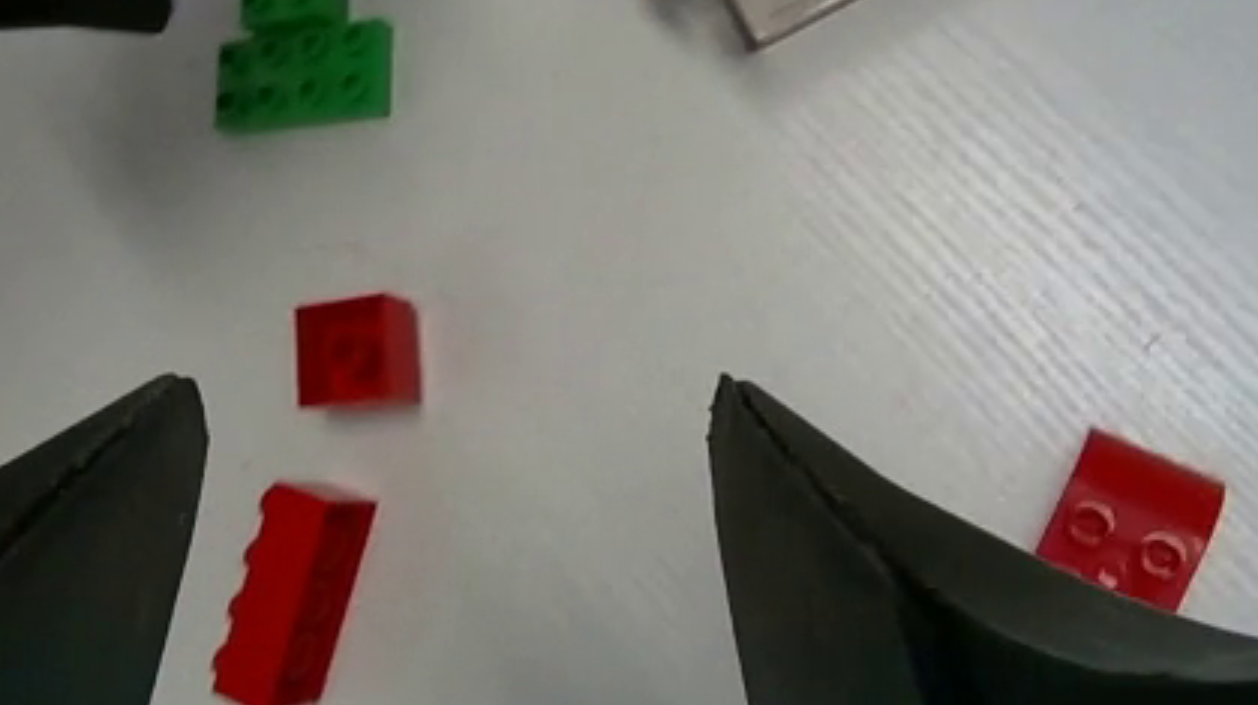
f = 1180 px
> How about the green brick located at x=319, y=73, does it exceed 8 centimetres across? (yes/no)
No
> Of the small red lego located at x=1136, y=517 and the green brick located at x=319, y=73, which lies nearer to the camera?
small red lego
